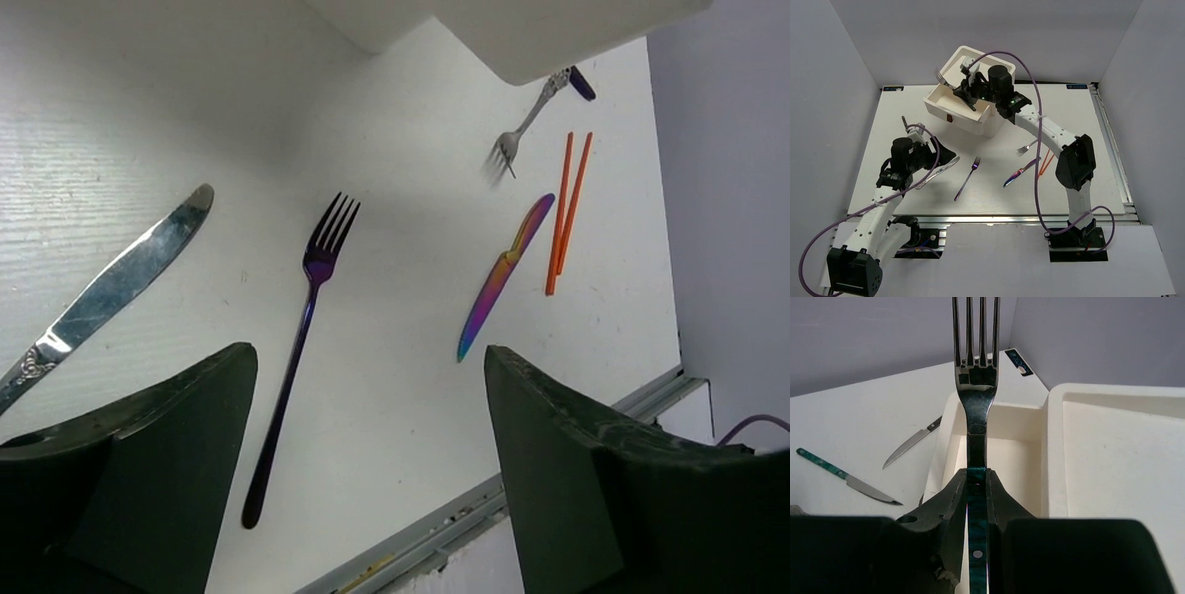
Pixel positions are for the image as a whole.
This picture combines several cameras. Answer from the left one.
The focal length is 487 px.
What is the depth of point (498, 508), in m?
0.431
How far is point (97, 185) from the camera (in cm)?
24.4
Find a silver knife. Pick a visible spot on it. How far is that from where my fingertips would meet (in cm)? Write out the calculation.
Where the fingertips would meet: at (368, 356), depth ≈ 14.9 cm
Silver knife: at (117, 284), depth ≈ 24.7 cm
Ahead = object depth - fingertip depth = 24.7 - 14.9 = 9.8 cm
Right of the fingertips ≈ -13.2 cm
Down from the fingertips ≈ -2.5 cm
Straight-line distance = √(ahead² + right² + down²) = √(9.8² + (-13.2)² + (-2.5)²) = 16.6 cm
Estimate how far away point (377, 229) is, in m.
0.357
